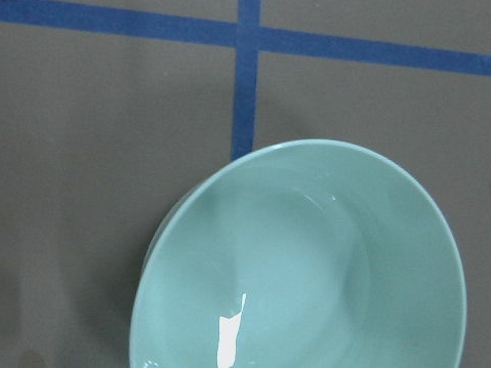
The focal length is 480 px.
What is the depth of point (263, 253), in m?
0.19
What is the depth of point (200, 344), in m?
0.18
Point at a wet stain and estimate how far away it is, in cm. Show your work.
Pixel: (32, 366)
Opposite edges: (17, 365), (46, 365)
Apparent size = 46 − 17 = 29 px
Real size ≈ 1.0 cm
Depth = focal length × real size ÷ apparent size = 480 × 1.0 ÷ 29 = 16.6 cm
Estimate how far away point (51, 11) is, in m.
0.18
